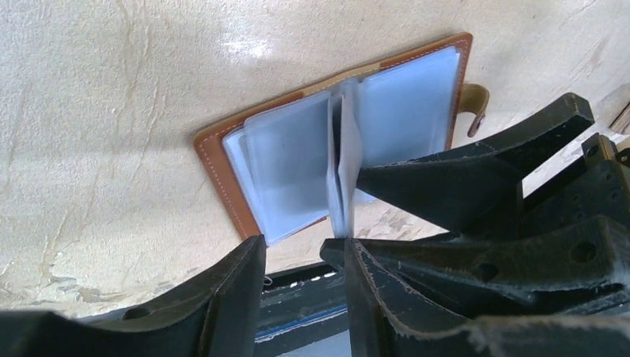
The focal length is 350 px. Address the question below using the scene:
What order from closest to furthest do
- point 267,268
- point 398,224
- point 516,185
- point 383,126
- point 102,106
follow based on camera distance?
point 102,106
point 516,185
point 383,126
point 267,268
point 398,224

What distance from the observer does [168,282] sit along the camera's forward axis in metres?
0.220

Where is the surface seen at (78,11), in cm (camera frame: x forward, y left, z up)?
(11.9, 7.9, 5.5)

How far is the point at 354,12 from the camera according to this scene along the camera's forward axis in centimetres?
16.3

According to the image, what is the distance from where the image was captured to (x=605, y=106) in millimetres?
344

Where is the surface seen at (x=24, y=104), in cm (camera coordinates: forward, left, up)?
(12.8, 10.5, 2.7)

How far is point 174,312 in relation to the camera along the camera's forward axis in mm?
70

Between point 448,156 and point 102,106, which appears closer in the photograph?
point 102,106

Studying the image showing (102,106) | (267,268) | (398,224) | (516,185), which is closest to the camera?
(102,106)

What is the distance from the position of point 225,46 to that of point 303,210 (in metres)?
0.115

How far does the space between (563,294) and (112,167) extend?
0.609ft

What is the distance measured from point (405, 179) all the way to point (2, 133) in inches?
7.23

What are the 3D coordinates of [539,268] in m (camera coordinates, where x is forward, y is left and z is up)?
(0.117, -0.077, -0.031)

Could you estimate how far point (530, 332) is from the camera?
0.103 ft

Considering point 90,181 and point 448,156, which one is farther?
point 448,156

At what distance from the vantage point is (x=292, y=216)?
22.8 centimetres

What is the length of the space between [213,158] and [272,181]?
0.126 ft

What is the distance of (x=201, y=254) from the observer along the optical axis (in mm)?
218

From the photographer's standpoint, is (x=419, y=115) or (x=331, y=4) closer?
(x=331, y=4)

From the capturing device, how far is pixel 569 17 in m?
0.234

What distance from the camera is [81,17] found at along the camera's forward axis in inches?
4.72

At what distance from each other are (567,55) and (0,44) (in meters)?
0.330

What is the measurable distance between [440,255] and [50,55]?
0.164 m
